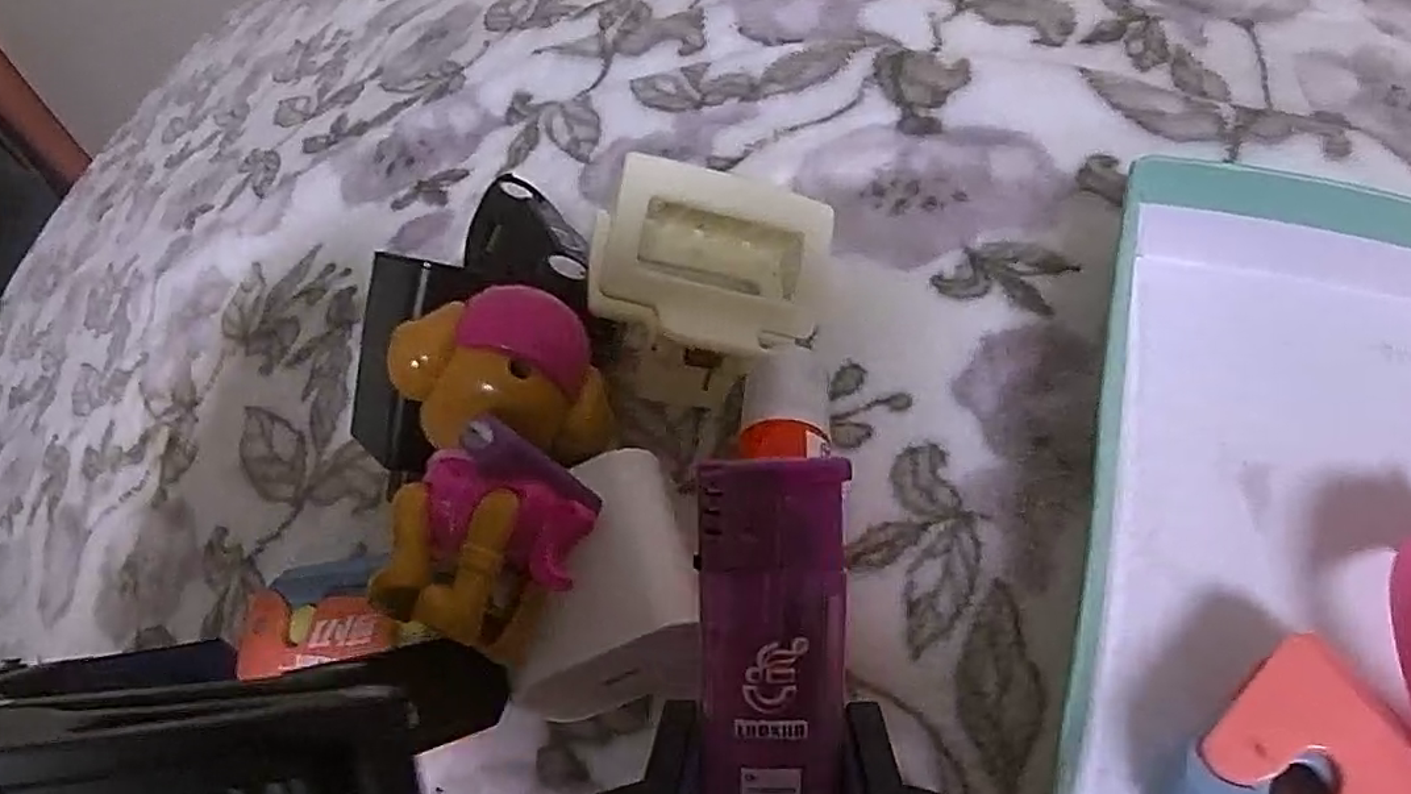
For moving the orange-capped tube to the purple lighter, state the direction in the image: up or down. down
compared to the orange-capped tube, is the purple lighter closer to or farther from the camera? closer
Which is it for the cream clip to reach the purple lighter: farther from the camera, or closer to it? closer
